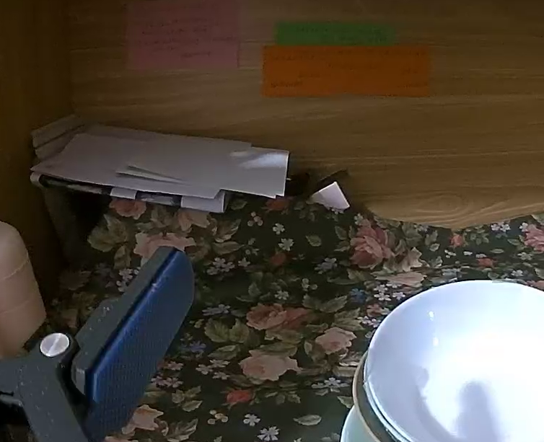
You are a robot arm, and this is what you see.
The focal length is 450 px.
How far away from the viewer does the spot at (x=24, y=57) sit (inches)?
15.9 inches
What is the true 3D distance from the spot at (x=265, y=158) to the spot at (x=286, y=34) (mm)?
156 millimeters
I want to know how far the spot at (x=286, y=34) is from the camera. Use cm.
49.4 centimeters
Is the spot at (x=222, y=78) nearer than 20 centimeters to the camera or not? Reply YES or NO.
NO
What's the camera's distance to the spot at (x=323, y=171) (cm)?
56.2 centimeters
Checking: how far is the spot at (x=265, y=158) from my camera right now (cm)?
47.0 centimeters
